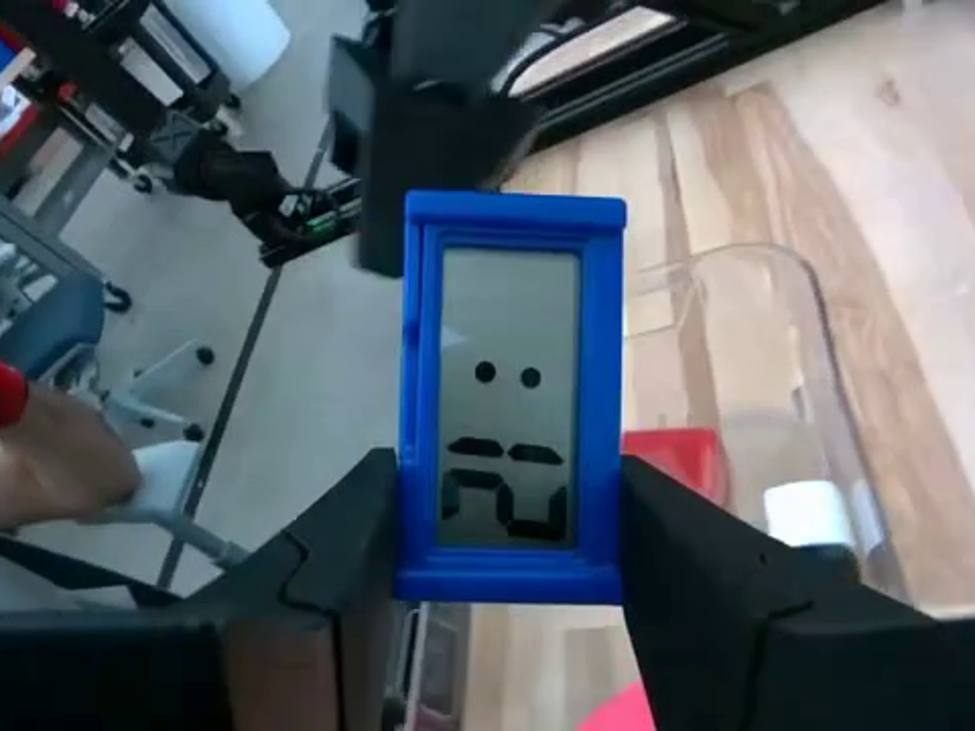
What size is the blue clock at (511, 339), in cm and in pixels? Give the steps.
Physical span ≈ 5.9 cm
Endpoints: (507, 601), (514, 193)
Span in the image = √((514 − 507)² + (601 − 193)²) = 408 px
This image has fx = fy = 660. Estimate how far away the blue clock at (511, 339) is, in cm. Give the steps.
Distance from the camera = focal length × physical span ÷ span in the image = 660 × 5.9 ÷ 408 = 9.5 cm
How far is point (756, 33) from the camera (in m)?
0.475
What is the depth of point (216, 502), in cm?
202.6
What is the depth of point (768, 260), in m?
0.379
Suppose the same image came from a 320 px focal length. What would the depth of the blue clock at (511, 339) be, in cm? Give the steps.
Distance from the camera = focal length × physical span ÷ span in the image = 320 × 5.9 ÷ 408 = 4.6 cm
